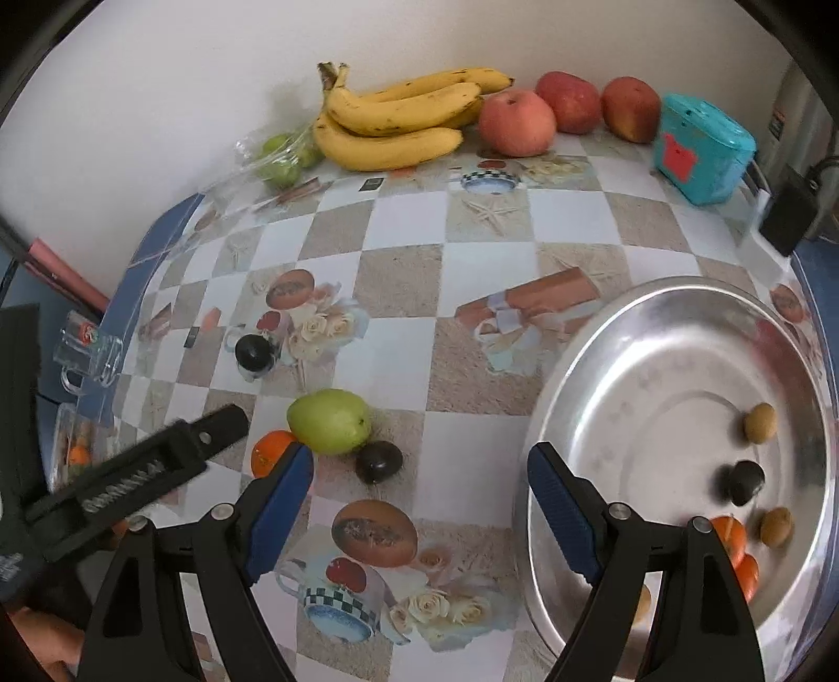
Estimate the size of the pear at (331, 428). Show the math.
Actual span ≈ 3.6 cm
Opposite edges: (319, 390), (340, 453)
Span in the image = √((340 − 319)² + (453 − 390)²) = 66 px
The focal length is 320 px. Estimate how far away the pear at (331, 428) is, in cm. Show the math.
Distance = focal length × actual span ÷ span in the image = 320 × 3.6 ÷ 66 = 17.5 cm
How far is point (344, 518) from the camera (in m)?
0.173
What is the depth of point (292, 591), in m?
0.158
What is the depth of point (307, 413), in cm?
16.5
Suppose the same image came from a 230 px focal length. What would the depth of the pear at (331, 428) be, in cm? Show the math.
Distance = focal length × actual span ÷ span in the image = 230 × 3.6 ÷ 66 = 12.5 cm
